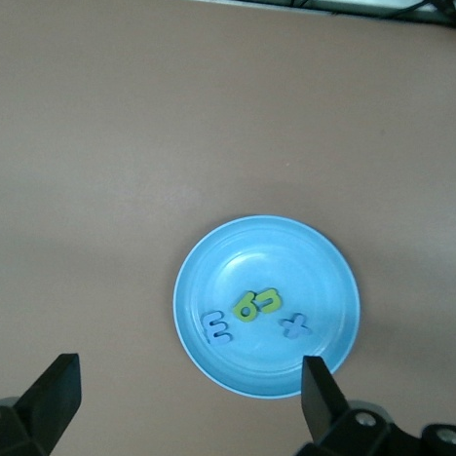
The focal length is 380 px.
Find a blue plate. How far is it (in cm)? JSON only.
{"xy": [266, 293], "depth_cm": 42.2}
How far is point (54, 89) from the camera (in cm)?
46.7
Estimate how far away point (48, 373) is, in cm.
13.0
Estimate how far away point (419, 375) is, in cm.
41.0
